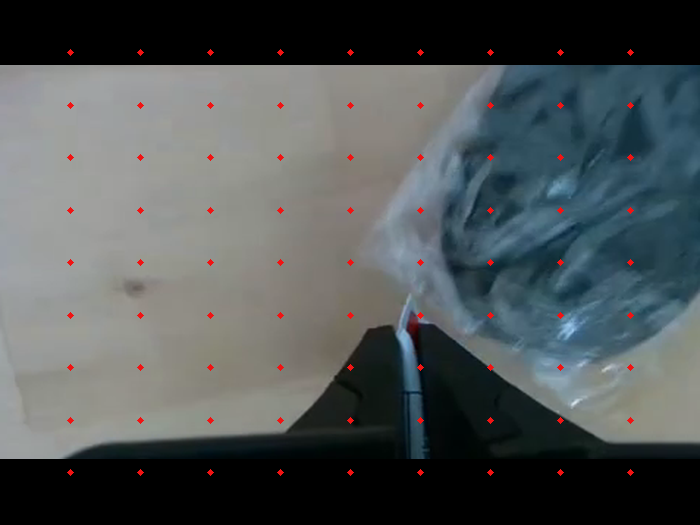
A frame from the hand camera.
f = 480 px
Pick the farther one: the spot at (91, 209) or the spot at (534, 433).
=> spot at (91, 209)
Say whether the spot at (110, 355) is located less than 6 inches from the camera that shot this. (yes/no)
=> Yes.
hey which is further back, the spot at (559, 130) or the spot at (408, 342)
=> spot at (559, 130)
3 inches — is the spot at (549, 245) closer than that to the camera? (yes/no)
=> No.
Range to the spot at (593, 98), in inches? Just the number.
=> 4.6
